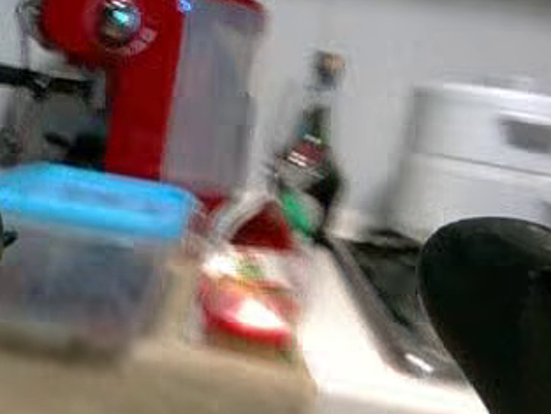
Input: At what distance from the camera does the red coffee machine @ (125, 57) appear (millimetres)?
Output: Around 700 millimetres
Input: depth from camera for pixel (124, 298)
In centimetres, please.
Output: Around 36 centimetres
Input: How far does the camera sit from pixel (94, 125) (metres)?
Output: Around 0.84 metres
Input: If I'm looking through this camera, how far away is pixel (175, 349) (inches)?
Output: Around 16 inches
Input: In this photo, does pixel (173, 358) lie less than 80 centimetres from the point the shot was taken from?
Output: Yep
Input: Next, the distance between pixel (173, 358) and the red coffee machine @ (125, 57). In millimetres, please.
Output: Around 399 millimetres
